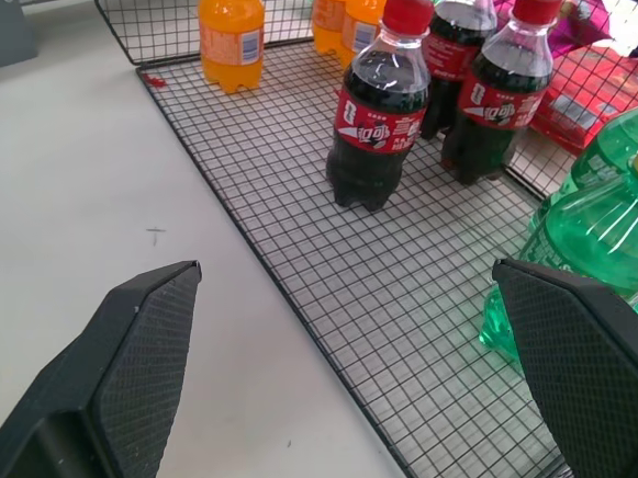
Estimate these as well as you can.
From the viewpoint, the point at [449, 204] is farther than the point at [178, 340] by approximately 29.7 centimetres.
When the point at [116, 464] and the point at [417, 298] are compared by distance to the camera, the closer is the point at [116, 464].
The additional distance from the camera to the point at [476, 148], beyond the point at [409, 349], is 8.3 centimetres.
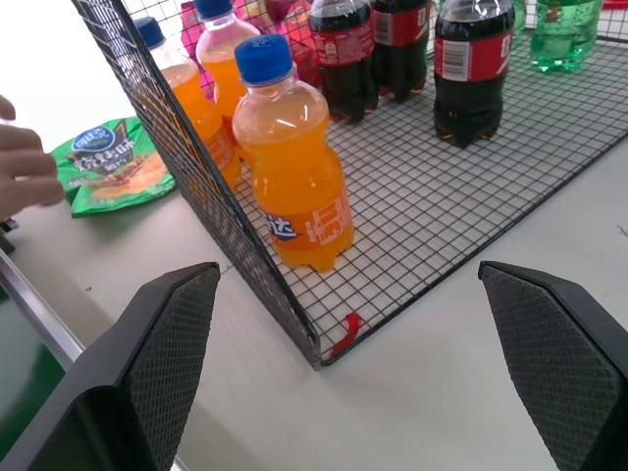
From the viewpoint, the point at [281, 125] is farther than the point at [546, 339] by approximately 14.1 centimetres.
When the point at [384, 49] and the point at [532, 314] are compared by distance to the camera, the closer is the point at [532, 314].
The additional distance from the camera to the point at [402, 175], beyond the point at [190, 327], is 26.7 centimetres.
